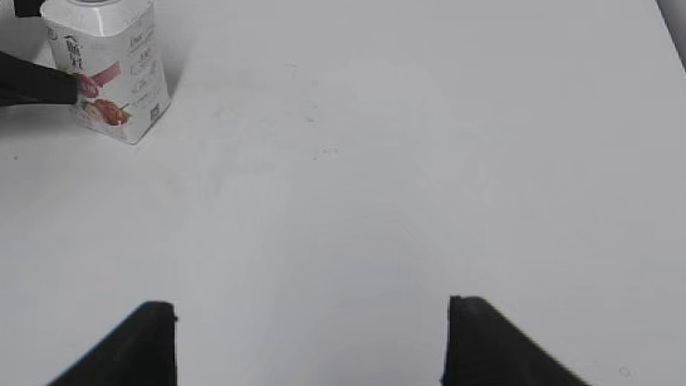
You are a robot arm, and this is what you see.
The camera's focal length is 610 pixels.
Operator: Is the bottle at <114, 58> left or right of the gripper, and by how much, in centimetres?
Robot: left by 12.1
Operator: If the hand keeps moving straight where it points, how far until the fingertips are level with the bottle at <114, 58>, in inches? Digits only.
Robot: 12.0
